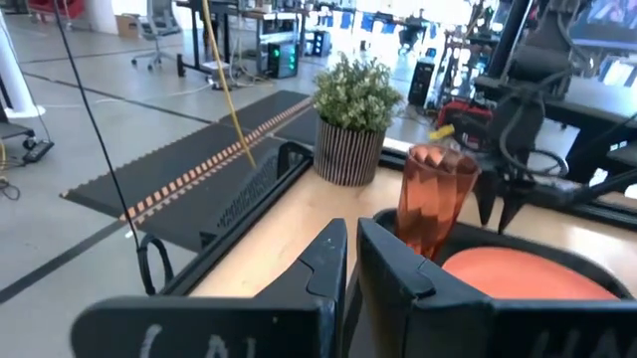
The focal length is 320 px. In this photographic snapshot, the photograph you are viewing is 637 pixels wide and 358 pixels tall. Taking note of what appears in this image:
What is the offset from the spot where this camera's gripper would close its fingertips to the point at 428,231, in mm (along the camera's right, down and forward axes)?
(122, 41, 289)

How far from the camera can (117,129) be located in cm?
268.9

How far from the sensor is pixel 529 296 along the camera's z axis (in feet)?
1.36

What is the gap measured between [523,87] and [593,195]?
324 mm

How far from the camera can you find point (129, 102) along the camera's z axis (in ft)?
10.65

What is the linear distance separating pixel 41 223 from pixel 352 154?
183.3 centimetres

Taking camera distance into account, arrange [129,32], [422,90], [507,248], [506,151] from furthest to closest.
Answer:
[129,32] > [422,90] > [507,248] > [506,151]

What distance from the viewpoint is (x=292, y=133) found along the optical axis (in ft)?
9.89

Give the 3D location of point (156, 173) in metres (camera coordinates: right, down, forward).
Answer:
(-1.099, -0.060, 2.143)

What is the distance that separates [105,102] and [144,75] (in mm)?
1133

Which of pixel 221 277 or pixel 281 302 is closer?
pixel 281 302

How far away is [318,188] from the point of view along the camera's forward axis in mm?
611

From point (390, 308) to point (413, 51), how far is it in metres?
4.89

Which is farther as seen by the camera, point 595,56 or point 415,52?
point 415,52

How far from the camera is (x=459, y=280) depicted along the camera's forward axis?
2.58 inches

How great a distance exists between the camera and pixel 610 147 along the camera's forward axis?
798mm

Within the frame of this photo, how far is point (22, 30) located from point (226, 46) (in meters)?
3.15

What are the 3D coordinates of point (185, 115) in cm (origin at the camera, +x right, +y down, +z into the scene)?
(-131.2, -64.5, 310.5)

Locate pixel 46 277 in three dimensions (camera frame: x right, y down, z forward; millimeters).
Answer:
(-1167, 405, 1353)

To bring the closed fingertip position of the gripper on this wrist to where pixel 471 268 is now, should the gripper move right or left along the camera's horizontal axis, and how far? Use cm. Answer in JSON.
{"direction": "right", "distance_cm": 19.1}

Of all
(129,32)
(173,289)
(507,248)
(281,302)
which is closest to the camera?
(281,302)

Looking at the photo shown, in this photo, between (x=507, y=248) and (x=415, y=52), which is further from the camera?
(x=415, y=52)

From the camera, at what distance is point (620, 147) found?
79.7cm

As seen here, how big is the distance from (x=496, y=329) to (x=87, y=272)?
1.75 metres

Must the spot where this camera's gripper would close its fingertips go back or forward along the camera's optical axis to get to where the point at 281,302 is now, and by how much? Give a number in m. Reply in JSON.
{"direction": "back", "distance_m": 0.073}

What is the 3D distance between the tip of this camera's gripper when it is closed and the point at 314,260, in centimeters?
3.6

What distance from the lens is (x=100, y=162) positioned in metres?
2.19
